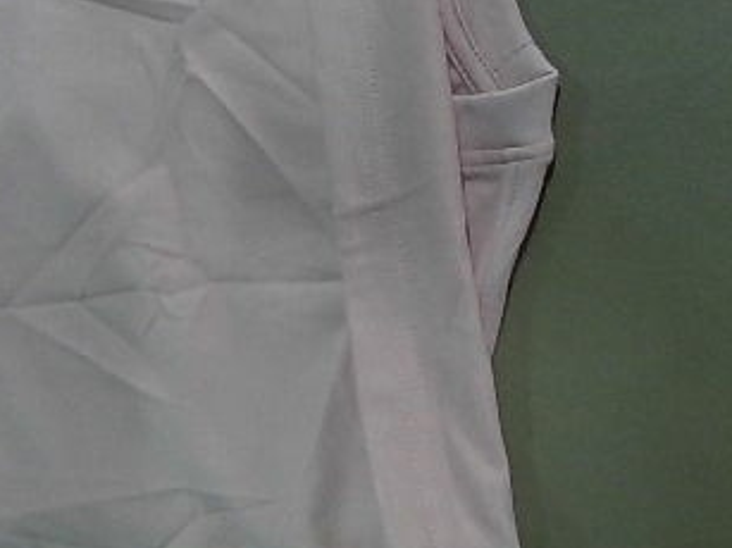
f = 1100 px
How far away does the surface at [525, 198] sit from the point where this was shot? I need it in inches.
Roughly 12.2 inches.
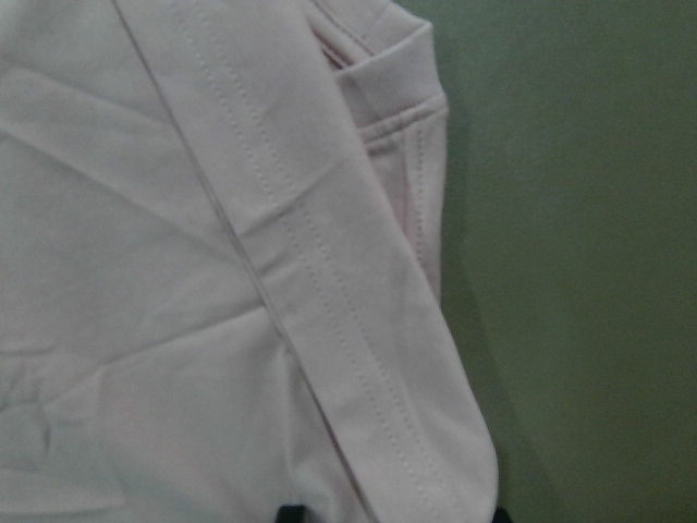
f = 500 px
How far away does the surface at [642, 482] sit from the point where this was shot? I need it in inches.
Roughly 5.9 inches.
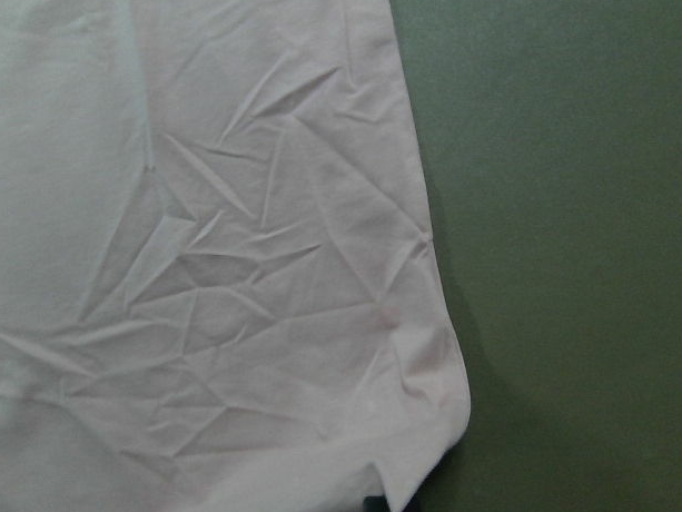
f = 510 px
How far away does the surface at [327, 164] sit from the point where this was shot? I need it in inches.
Roughly 8.3 inches.
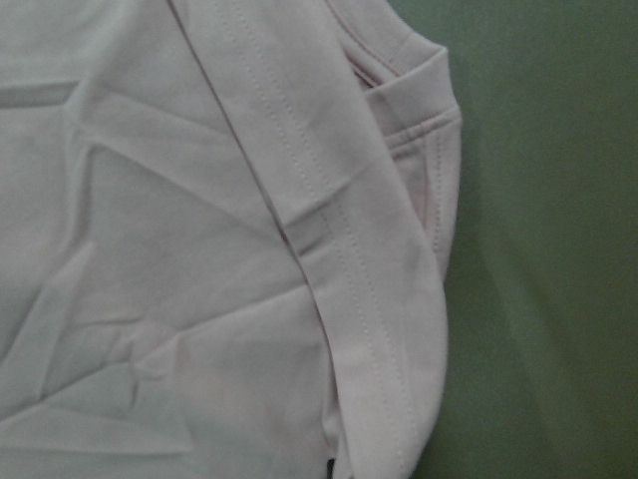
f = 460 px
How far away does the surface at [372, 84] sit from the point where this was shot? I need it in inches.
Roughly 6.0 inches.
